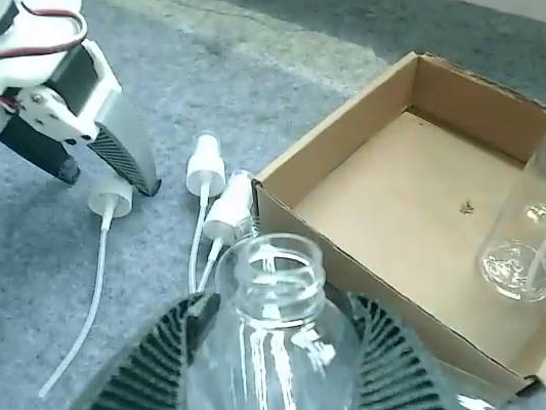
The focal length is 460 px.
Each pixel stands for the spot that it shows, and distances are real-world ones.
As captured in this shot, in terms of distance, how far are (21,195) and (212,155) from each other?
0.395 ft

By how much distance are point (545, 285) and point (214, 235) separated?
0.564ft

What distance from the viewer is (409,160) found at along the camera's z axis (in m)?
0.290

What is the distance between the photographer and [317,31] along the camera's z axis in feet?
1.291

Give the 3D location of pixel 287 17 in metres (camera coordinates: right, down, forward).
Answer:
(0.013, -0.164, 0.408)

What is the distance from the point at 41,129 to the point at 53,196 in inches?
3.33

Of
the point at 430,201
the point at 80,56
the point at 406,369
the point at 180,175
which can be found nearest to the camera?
the point at 406,369

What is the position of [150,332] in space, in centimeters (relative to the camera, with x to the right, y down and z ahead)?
(-2.7, 2.8, 10.2)

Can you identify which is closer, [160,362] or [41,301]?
[160,362]

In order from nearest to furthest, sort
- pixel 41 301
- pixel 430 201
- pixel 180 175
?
pixel 41 301 → pixel 430 201 → pixel 180 175

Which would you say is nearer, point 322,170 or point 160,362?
point 160,362

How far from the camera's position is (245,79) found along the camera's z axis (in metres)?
0.355

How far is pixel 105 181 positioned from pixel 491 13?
13.81 inches

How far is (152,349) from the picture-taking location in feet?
0.319

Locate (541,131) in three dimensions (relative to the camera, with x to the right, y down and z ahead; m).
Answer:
(0.157, -0.043, 0.265)

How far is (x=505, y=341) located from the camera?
21.4 centimetres

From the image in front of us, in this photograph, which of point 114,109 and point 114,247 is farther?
point 114,247

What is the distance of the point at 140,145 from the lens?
251 millimetres

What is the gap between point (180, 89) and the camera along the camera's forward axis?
350mm

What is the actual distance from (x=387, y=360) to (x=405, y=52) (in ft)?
1.069

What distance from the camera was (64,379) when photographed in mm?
217

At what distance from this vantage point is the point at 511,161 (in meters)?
0.285

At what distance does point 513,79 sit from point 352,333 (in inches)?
12.32
